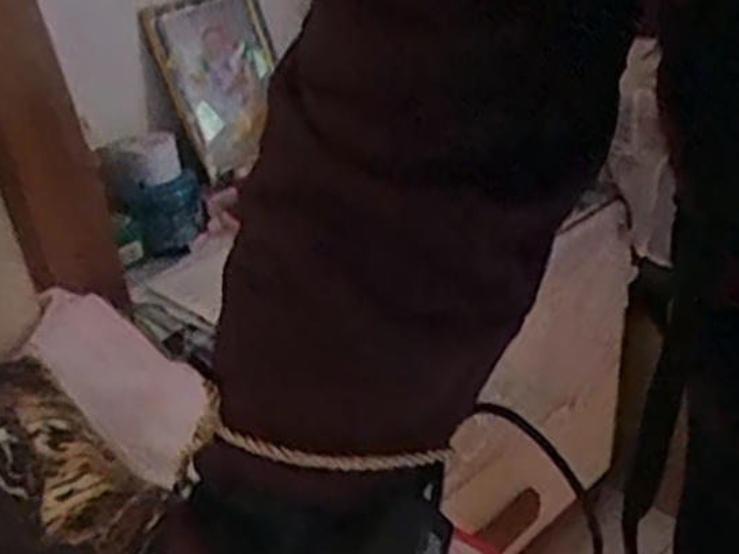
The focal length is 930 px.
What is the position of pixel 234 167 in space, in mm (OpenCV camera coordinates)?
(-151, -121, 1039)

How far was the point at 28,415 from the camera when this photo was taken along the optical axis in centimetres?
60.0

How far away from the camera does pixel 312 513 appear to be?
336 millimetres

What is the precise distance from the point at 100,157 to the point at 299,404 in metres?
0.634

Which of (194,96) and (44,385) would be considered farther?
(194,96)

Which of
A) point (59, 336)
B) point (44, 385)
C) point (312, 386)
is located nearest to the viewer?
point (312, 386)

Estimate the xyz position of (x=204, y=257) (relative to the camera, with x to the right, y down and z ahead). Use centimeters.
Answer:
(-17.3, -2.0, 97.0)

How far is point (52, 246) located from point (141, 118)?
0.206 m

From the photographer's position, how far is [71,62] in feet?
2.734

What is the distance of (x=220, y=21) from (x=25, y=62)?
0.283 m

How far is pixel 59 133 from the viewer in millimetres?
854

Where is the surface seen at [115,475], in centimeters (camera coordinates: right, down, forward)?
(-15.0, 11.7, 53.7)

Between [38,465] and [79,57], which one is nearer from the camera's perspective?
[38,465]

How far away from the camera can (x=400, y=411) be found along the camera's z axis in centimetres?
35.3

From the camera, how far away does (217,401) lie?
34.7 cm

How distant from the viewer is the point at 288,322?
0.355m

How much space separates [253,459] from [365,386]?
50mm

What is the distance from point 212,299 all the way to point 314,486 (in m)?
0.558

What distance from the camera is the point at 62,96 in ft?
2.820

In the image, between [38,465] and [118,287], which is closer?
[38,465]

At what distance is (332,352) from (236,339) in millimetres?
37

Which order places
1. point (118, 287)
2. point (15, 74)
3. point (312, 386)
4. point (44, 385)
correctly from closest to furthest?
1. point (312, 386)
2. point (44, 385)
3. point (15, 74)
4. point (118, 287)

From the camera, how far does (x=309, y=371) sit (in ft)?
1.155
